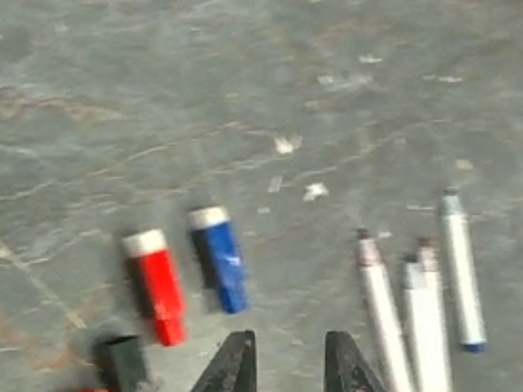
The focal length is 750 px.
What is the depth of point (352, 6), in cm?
35.1
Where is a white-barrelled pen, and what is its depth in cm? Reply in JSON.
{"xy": [466, 292], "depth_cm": 38.1}
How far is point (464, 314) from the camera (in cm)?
38.0
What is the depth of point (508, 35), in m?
0.440
